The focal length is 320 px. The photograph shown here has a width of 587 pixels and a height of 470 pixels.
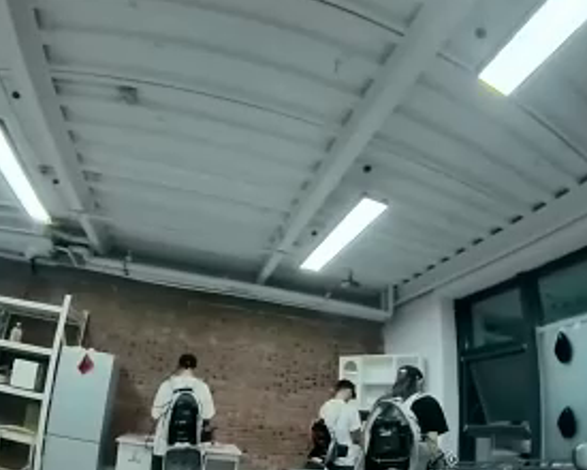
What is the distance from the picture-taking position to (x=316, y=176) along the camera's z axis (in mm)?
2479

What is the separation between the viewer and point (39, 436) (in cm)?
203.7

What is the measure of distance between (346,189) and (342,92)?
895 millimetres

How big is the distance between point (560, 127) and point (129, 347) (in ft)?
14.515

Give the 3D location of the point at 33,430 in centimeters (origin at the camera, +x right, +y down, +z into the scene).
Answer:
(-250.7, 172.7, 214.2)

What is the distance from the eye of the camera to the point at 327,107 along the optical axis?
2032 millimetres

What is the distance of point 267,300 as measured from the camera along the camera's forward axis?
13.136 ft

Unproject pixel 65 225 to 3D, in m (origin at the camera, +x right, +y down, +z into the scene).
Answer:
(-2.617, -0.216, 3.292)

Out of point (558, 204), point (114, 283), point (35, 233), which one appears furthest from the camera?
point (114, 283)

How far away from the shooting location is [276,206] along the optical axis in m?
2.954

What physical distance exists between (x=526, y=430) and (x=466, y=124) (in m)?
2.666

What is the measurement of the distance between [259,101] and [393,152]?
970mm

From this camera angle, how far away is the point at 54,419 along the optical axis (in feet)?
7.198

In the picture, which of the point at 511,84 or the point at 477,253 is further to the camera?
the point at 477,253

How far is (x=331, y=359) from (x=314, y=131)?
2.986 meters

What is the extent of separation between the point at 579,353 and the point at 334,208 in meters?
2.538

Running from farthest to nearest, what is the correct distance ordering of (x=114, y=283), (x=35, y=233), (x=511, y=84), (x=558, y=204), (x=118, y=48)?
1. (x=114, y=283)
2. (x=35, y=233)
3. (x=558, y=204)
4. (x=118, y=48)
5. (x=511, y=84)

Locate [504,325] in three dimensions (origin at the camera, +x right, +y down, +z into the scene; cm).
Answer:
(231.7, 88.9, 306.2)

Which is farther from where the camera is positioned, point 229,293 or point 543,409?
point 229,293

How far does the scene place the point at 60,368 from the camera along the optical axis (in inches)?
95.80

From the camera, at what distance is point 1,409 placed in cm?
233.0

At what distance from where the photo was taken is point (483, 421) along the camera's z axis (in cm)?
284.6

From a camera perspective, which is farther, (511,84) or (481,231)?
(481,231)
